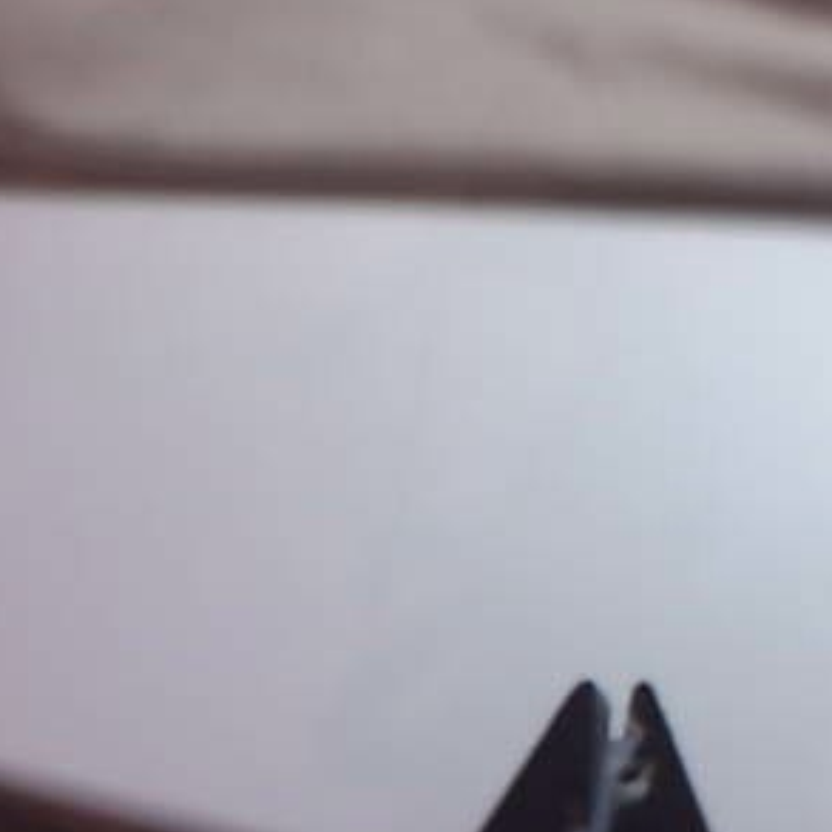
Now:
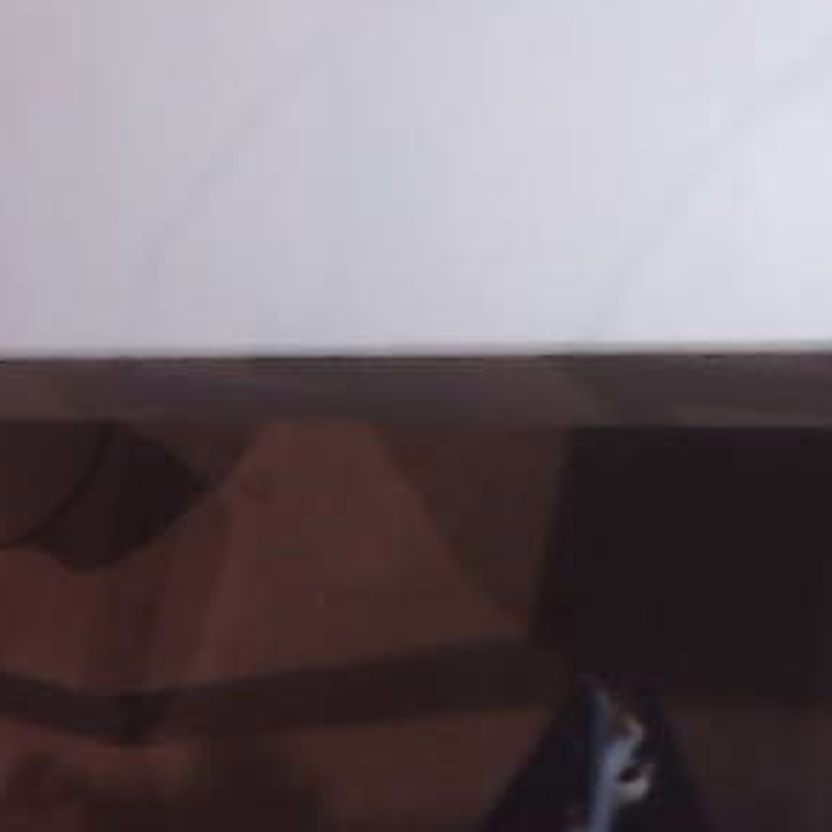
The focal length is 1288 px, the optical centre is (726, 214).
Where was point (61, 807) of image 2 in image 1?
out of view
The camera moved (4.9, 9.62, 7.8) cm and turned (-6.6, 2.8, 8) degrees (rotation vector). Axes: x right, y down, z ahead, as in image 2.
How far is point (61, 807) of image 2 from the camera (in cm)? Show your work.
Same point in image 1: out of view, so can't triangulate
Depth by eye ≈ 100.5 cm
